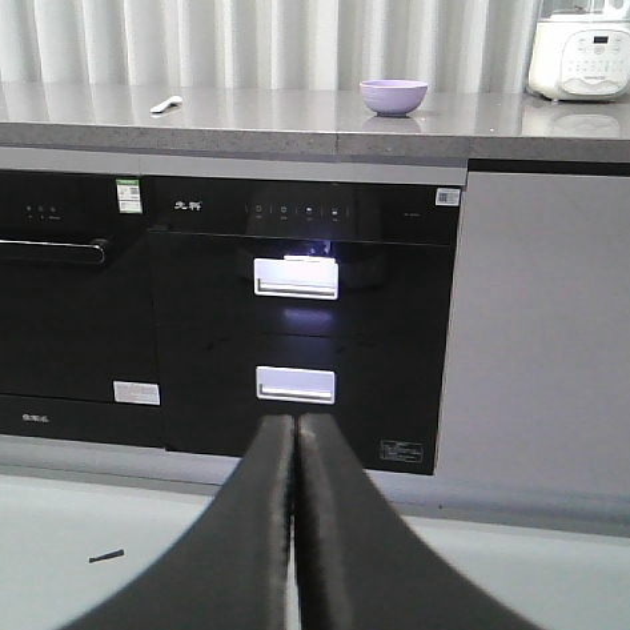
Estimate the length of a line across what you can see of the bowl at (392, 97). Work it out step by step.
True size ≈ 11.3 cm
Edge pixels: (362, 97), (422, 97)
Apparent size = 422 − 362 = 60 px
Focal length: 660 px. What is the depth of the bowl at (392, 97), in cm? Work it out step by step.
Depth = focal length × true size / apparent size = 660 × 11.3 / 60 = 124.3 cm
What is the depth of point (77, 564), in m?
1.334
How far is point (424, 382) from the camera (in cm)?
132.0
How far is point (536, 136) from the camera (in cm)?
109.1
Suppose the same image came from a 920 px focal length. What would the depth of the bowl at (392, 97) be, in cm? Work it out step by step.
Depth = focal length × true size / apparent size = 920 × 11.3 / 60 = 173.3 cm
